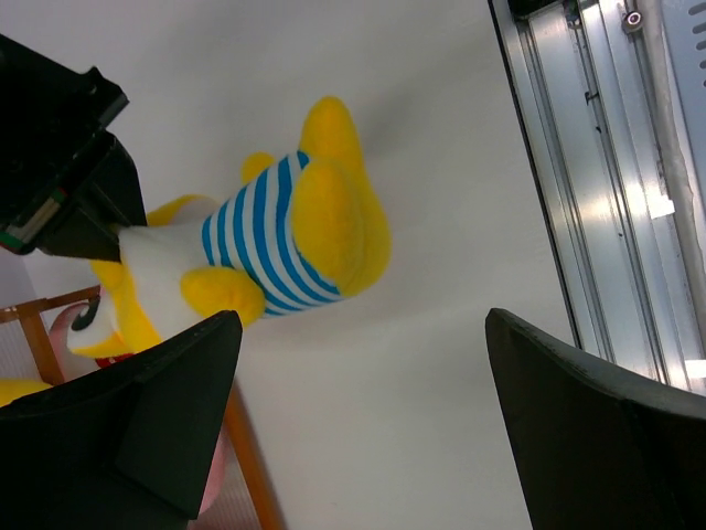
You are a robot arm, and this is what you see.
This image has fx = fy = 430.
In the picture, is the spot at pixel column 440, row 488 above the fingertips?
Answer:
no
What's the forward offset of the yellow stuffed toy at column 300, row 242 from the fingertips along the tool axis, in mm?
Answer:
about 46 mm
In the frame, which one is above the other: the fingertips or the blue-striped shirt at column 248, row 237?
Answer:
the blue-striped shirt at column 248, row 237
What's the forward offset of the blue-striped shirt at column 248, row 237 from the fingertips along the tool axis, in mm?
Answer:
about 58 mm
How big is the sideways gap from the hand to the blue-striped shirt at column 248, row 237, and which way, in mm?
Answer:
left 53 mm
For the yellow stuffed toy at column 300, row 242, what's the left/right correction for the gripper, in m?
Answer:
left 0.026 m
